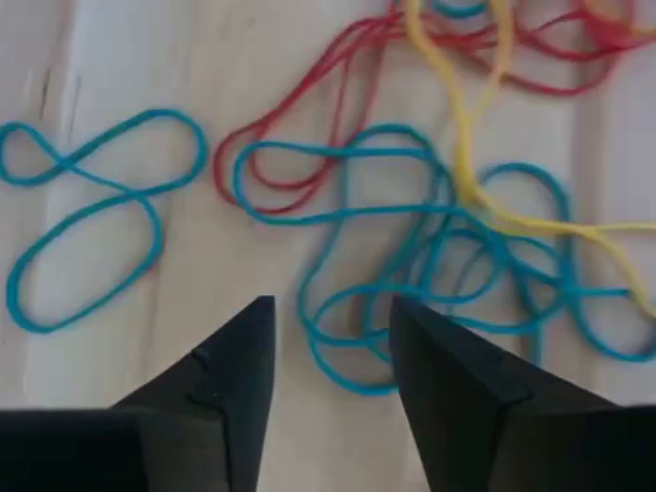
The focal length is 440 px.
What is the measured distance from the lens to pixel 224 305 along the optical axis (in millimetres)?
152

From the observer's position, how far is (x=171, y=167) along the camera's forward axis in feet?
0.51

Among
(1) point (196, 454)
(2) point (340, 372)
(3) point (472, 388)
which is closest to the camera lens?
(1) point (196, 454)

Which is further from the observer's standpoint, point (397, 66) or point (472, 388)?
point (397, 66)

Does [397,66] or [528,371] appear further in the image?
[397,66]

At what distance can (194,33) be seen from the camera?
0.515ft

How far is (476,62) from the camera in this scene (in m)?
0.15

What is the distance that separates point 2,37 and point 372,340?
0.578 ft

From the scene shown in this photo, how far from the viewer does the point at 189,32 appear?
15.7cm

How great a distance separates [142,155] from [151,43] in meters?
0.04

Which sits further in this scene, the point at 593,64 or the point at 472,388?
the point at 593,64

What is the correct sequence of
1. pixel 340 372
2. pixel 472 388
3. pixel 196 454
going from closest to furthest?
pixel 196 454 → pixel 472 388 → pixel 340 372

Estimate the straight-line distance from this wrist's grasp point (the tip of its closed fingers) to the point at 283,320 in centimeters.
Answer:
4.6

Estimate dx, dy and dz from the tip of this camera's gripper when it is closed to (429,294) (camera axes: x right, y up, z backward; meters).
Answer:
(0.030, 0.002, -0.042)

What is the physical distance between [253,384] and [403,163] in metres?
0.10

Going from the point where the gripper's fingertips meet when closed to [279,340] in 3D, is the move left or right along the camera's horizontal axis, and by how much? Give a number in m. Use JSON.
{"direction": "left", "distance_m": 0.020}

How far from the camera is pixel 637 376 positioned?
0.15m

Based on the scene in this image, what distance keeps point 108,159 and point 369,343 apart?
113 millimetres

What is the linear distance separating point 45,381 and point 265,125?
12.0 cm

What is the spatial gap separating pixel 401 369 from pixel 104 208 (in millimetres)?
118

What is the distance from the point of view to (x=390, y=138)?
0.504 feet

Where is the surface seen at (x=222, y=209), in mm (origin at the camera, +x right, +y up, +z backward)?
(-37, 13, -154)

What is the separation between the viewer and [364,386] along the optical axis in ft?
0.49

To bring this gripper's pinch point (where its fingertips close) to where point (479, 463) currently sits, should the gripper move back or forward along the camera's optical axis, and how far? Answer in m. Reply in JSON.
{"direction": "back", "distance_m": 0.041}

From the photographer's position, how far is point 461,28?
0.15m

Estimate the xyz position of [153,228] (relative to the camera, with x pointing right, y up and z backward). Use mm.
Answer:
(-61, 6, -153)

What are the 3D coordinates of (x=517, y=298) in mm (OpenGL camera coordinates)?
(62, -17, -151)
